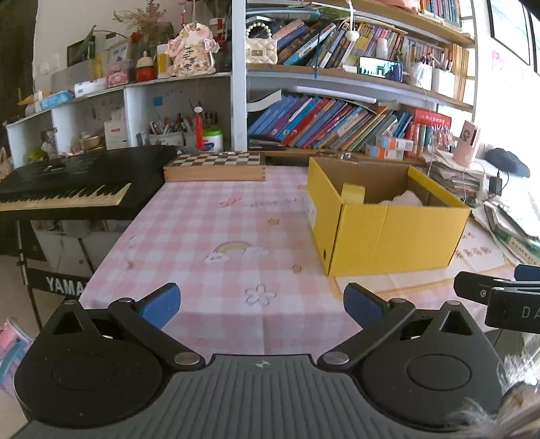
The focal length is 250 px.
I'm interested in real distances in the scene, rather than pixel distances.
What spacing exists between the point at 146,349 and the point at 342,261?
1.021 feet

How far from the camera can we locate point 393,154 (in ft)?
2.706

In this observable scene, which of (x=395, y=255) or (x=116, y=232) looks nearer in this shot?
(x=395, y=255)

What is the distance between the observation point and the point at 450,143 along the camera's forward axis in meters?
0.804

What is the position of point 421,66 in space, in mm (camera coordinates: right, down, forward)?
(520, -520, 632)

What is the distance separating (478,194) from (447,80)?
0.426 metres

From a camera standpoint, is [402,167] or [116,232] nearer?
[402,167]

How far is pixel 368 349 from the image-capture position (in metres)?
0.062

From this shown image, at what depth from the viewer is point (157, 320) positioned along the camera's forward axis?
0.332 feet

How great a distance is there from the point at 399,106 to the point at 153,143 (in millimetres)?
1000

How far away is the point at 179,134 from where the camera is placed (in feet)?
2.916

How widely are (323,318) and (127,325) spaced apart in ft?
0.895

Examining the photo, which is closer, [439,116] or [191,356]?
[191,356]

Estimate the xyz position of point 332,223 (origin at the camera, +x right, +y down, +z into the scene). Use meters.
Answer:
(0.083, 0.006, 0.335)

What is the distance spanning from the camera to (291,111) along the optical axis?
80.3cm

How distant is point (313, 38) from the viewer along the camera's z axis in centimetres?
65.3

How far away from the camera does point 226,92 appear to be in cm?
92.1

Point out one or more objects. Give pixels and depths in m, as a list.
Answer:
- pink checked tablecloth (202, 237): 0.433 m
- chessboard (214, 165): 0.652 m
- keyboard (63, 189): 0.590 m
